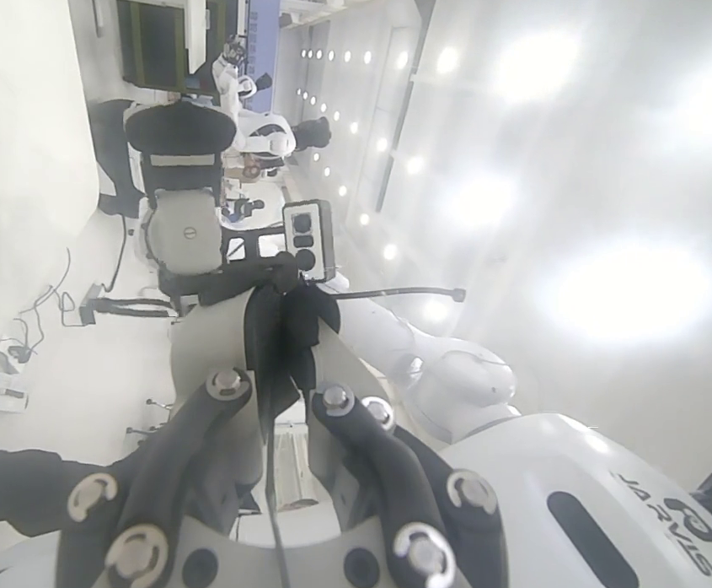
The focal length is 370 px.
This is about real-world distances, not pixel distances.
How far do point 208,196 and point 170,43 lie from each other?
117.52 inches

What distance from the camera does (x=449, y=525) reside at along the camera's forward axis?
0.071m

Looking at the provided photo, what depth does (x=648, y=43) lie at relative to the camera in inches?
149.04

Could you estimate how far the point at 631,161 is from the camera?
385.6 cm

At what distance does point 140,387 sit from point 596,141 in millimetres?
4789

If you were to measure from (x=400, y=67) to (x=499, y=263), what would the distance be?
334.1 cm

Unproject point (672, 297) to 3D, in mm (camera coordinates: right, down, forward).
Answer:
(2530, 34, 3614)

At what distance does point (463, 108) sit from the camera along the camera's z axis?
5096 mm

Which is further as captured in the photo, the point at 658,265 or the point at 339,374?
the point at 658,265

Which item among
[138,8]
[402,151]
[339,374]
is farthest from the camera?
[402,151]

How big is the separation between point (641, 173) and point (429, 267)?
7.679 ft

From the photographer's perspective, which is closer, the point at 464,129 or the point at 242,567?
the point at 242,567

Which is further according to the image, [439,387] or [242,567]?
[439,387]

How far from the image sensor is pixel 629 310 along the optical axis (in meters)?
3.850

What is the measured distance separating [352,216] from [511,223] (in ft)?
8.592

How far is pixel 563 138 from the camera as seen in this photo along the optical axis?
429.3cm

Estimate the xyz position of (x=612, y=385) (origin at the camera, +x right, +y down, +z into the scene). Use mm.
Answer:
(2296, 855, 3942)

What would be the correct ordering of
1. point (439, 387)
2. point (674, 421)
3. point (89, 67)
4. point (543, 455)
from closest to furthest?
point (543, 455) < point (439, 387) < point (89, 67) < point (674, 421)

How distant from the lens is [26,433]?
4.426ft

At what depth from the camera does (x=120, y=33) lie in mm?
2342

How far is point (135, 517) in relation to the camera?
0.058m

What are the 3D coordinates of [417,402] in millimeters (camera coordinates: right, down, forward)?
(81, 156, 560)

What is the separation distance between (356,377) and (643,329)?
14.412 feet
